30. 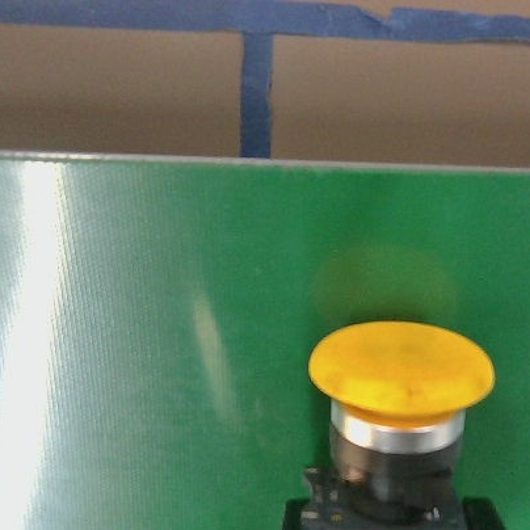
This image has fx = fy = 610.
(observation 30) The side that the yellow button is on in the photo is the right.
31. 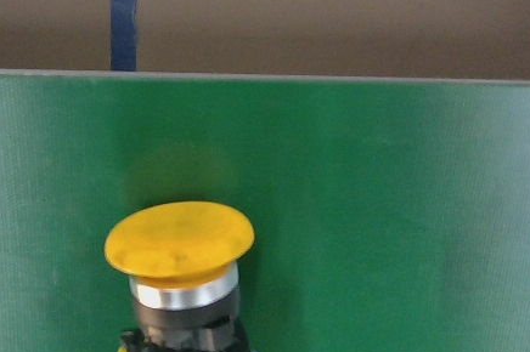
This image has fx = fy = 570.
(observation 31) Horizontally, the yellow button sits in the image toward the left.
